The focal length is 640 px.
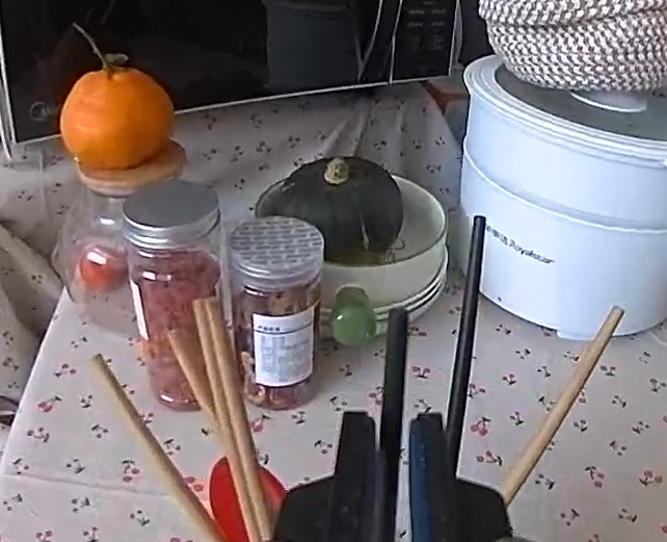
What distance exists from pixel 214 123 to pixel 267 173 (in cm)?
8.3

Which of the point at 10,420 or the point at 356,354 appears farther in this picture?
the point at 10,420

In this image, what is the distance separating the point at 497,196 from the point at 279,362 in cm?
20.6

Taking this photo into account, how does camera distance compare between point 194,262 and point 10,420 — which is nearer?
point 194,262

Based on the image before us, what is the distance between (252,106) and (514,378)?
367 millimetres

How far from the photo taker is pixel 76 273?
476mm

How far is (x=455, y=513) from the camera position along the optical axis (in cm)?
8.8

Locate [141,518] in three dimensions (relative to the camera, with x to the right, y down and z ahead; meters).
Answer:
(-0.116, 0.146, 0.349)

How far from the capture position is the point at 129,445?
1.293ft

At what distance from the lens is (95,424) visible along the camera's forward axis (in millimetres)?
406

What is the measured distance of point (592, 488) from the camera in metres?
0.375

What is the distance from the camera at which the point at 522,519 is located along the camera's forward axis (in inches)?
14.03

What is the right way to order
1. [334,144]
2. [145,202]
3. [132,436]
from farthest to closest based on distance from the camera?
[334,144] → [132,436] → [145,202]

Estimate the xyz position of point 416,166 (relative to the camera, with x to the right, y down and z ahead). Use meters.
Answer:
(0.097, -0.124, 0.752)

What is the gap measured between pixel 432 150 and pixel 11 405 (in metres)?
0.549

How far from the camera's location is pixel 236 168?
0.639 metres

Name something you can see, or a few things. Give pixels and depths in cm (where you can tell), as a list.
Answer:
- cherry-print tablecloth (628, 431): 41.5 cm
- thin black chopstick (385, 452)
- dark green squash (331, 202): 46.5 cm
- woven rope basket (586, 30)
- white electric pot (591, 223): 42.6 cm

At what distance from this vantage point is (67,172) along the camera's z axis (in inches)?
21.51
